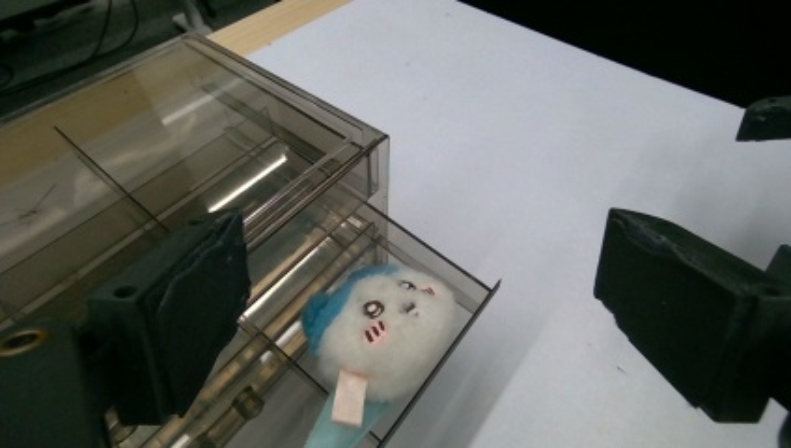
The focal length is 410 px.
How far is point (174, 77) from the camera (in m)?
0.202
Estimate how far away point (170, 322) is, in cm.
6.6
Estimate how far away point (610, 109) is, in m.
0.342
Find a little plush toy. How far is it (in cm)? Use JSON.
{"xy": [377, 323], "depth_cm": 14.6}
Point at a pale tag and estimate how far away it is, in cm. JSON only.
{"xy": [353, 383], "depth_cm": 13.6}
